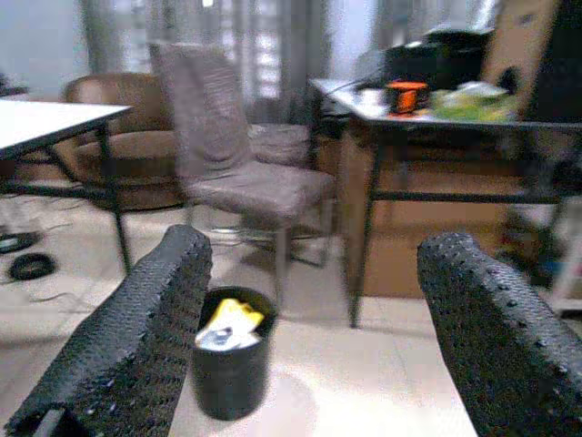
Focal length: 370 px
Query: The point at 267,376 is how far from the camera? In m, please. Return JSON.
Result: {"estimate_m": 0.970}
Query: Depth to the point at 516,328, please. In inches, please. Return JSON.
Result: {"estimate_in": 2.4}
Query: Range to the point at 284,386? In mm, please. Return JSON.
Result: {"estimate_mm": 1018}
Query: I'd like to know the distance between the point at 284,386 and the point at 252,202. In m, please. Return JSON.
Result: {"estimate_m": 0.532}
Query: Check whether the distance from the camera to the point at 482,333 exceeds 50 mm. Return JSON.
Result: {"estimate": true}
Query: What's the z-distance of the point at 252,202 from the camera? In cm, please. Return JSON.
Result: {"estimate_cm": 114.1}
